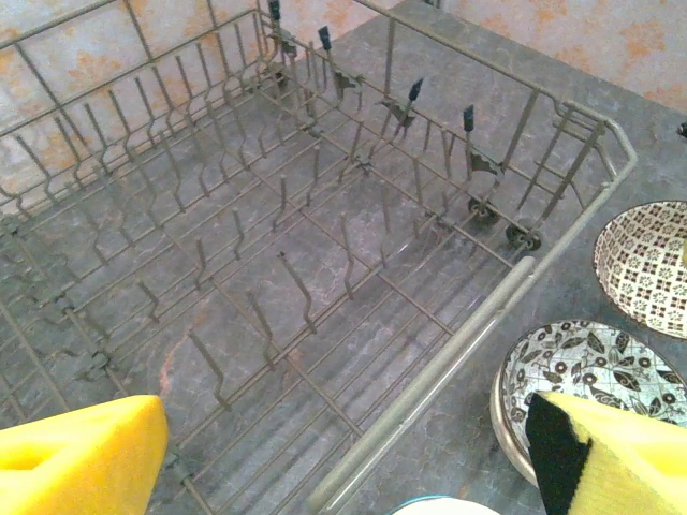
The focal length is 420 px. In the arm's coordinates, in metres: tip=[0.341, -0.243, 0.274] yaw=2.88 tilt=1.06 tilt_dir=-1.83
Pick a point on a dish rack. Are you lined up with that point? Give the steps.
Dish rack: at (273, 246)
Going straight down, the gripper lands at: (345, 461)
Offset right in the picture ≈ -0.075 m
Offset up in the picture ≈ 0.237 m
Picture right, in the arm's axes = (cos(yaw), sin(yaw)) = (cos(2.88), sin(2.88)) = (-0.966, 0.259)
Picture up, in the arm's axes = (-sin(yaw), cos(yaw)) = (-0.259, -0.966)
Move = offset right × picture right + offset up × picture up = -0.075 × (-0.966, 0.259) + 0.237 × (-0.259, -0.966) = (0.011, -0.248) m
Goal = tip + move = (0.341, -0.243) + (0.011, -0.248) = (0.352, -0.491) m
Length of the move = √(0.011² + (-0.248)²) = 0.248 m
Lined up (within 0.02 m)? 0.248 ≥ 0.02, so no
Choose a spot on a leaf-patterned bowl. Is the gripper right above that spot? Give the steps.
Leaf-patterned bowl: at (583, 358)
Going straight down, the gripper lands at: (345, 461)
Offset right in the picture ≈ 0.176 m
Offset up in the picture ≈ 0.093 m
Picture right, in the arm's axes = (cos(yaw), sin(yaw)) = (cos(2.88), sin(2.88)) = (-0.966, 0.259)
Picture up, in the arm's axes = (-sin(yaw), cos(yaw)) = (-0.259, -0.966)
Move = offset right × picture right + offset up × picture up = 0.176 × (-0.966, 0.259) + 0.093 × (-0.259, -0.966) = (-0.194, -0.044) m
Goal = tip + move = (0.341, -0.243) + (-0.194, -0.044) = (0.147, -0.287) m
Length of the move = √((-0.194)² + (-0.044)²) = 0.199 m
Lined up (within 0.02 m)? 0.199 ≥ 0.02, so no
